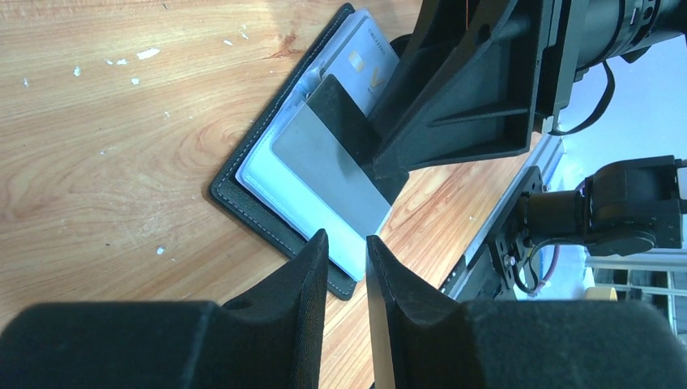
Operator: How far ahead, along the approach direction, is the grey credit card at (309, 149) from the gripper fingers?
Robot: Approximately 5.0 centimetres.
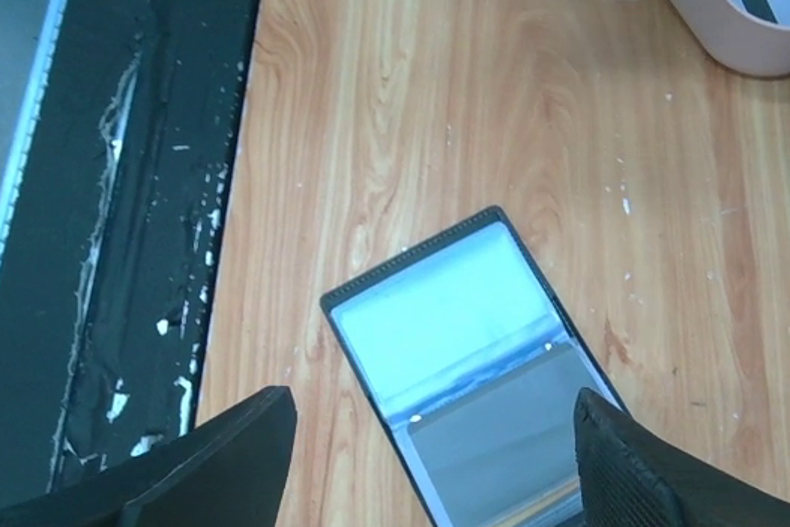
Operator: How far ahead, along the approach direction, is the card holder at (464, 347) from the gripper fingers?
Robot: Approximately 10.7 centimetres.
